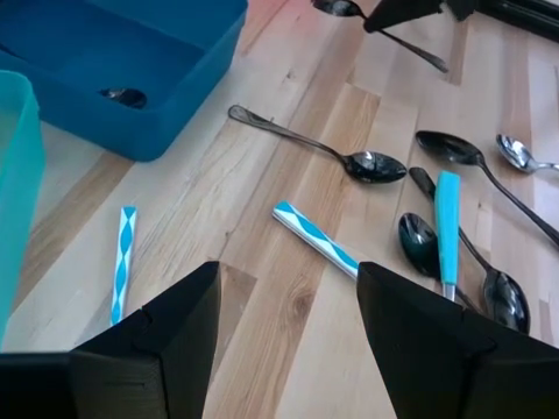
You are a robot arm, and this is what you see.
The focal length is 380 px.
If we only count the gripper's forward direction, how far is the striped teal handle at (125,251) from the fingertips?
14.2 centimeters
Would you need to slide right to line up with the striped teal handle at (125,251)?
No
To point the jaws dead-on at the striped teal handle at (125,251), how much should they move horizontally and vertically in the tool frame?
Left by 10.2 centimeters and down by 6.0 centimeters
